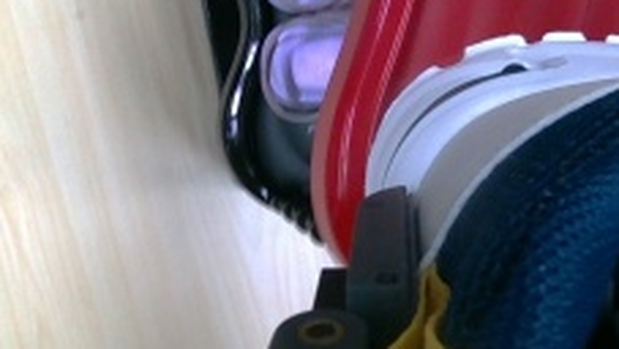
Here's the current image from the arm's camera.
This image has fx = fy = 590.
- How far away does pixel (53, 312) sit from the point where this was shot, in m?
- About 0.482 meters.
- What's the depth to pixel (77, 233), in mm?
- Around 478 millimeters.
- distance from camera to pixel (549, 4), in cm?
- Depth: 18.2 centimeters.
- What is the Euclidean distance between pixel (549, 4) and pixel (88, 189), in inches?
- Looks like 15.2 inches.
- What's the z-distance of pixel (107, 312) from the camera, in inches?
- 19.4 inches from the camera.
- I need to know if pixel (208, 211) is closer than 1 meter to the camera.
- Yes
